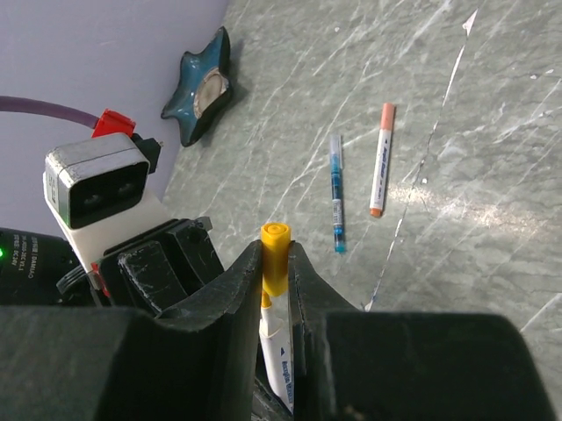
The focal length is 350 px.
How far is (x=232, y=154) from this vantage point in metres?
0.564

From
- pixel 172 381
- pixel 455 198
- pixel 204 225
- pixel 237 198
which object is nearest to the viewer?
pixel 172 381

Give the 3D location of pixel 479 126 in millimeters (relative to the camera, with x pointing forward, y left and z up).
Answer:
(309, -173, 74)

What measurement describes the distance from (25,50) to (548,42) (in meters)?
0.682

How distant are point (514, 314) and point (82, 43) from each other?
70.8 cm

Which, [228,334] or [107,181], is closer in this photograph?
[228,334]

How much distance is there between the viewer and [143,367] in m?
0.037

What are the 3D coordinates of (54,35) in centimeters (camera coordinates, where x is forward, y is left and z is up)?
(55.1, 37.6, 28.0)

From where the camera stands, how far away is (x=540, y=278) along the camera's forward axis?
0.838ft

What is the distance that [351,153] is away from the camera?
0.401 meters

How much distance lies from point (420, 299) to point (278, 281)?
0.213m

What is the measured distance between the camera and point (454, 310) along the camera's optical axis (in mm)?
292

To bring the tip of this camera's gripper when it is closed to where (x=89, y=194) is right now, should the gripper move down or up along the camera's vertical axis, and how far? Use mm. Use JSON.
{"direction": "up", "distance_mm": 26}

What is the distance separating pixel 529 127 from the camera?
0.281 metres

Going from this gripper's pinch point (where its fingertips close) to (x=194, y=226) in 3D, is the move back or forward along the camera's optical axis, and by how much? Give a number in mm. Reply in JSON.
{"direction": "forward", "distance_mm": 54}

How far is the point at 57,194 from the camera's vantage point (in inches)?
6.60

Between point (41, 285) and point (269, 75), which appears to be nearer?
point (41, 285)

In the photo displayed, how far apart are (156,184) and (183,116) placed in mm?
158

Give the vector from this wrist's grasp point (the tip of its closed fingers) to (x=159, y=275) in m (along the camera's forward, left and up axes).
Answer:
(0.034, 0.063, -0.017)

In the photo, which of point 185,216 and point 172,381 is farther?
point 185,216

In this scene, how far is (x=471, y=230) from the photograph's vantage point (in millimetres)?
296

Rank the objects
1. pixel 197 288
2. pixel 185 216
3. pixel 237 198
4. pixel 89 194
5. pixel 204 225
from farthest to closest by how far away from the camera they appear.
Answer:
pixel 185 216, pixel 237 198, pixel 204 225, pixel 197 288, pixel 89 194

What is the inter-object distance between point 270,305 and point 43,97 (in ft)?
1.992

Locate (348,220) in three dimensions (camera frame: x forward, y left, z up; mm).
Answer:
(384, -68, -13)

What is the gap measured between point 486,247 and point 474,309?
0.052 meters

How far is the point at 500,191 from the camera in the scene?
0.937ft

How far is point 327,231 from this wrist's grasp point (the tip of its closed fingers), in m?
0.257
